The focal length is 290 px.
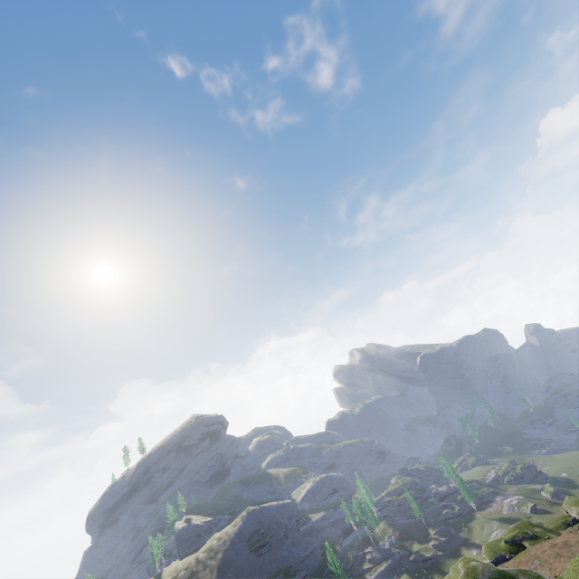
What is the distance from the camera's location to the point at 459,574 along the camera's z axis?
138 ft

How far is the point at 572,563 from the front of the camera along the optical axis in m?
23.5

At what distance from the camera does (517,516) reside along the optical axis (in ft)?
260

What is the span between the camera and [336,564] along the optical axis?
78.2 metres

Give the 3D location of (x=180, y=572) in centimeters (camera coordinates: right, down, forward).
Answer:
(-2970, 7703, 7888)

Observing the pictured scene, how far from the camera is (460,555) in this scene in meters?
76.7

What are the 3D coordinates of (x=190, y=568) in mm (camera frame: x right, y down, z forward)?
(-27204, 76643, 79500)

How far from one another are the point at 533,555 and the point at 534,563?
5.42ft

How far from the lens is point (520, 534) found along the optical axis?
42.3m

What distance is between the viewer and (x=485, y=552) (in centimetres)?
4262

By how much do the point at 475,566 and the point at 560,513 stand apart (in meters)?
76.7

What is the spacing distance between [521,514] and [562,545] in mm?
57617

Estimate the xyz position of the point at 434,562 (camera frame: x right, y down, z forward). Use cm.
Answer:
(3893, 7314, 7762)

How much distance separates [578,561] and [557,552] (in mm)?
21109

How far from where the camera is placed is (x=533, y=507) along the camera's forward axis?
7869cm

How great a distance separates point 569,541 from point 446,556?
55.5m

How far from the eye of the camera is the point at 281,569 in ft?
261
